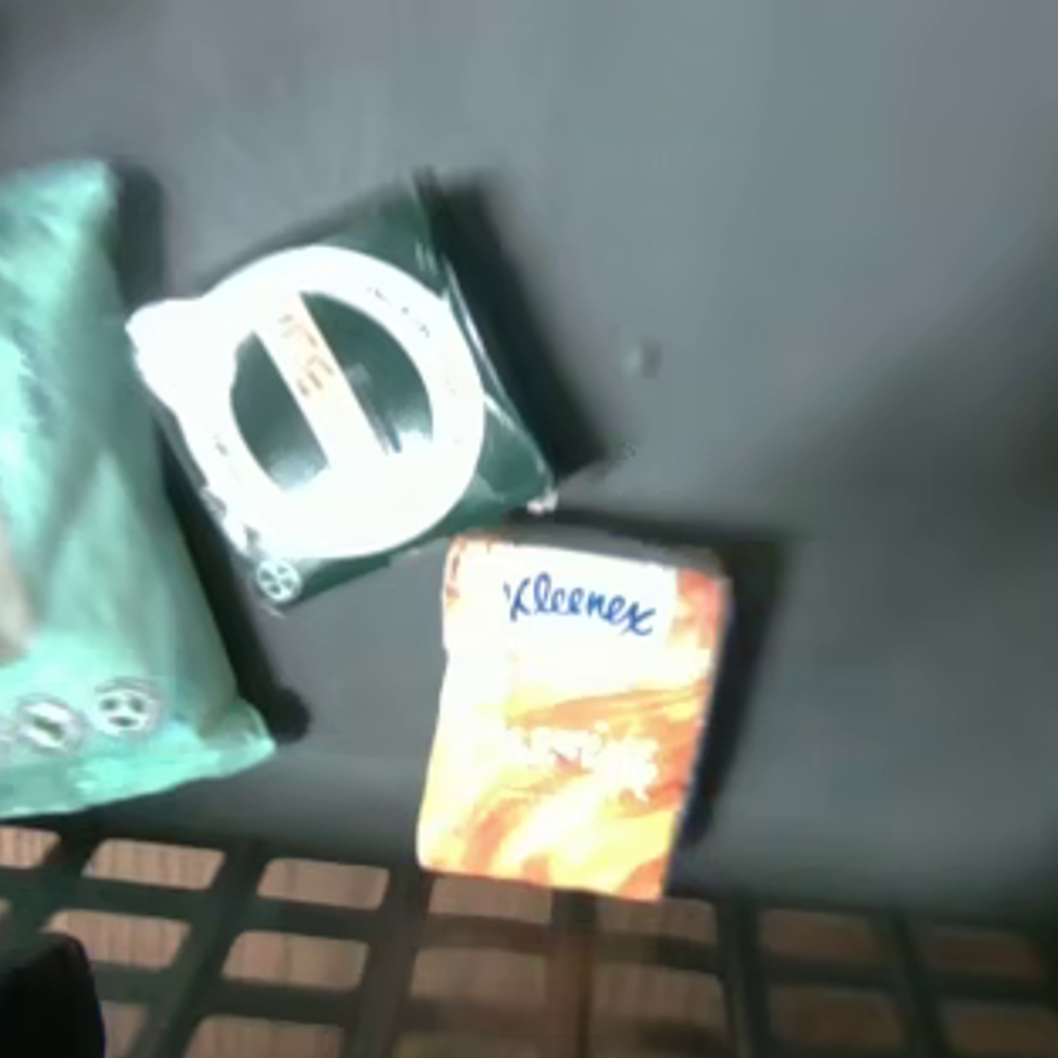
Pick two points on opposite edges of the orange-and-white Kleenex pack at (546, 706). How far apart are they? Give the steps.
Real size ≈ 5.1 cm
Opposite edges: (445, 692), (700, 728)
Size in pixels = √((700 - 445)² + (728 - 692)²) = 258 px
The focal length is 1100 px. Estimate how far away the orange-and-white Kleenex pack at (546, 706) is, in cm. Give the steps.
Distance = focal length × real size / size in pixels = 1100 × 5.1 / 258 = 21.7 cm
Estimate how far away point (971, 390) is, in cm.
22.5
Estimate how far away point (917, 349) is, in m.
0.222
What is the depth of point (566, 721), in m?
0.220
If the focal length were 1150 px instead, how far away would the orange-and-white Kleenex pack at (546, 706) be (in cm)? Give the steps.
Distance = focal length × real size / size in pixels = 1150 × 5.1 / 258 = 22.7 cm
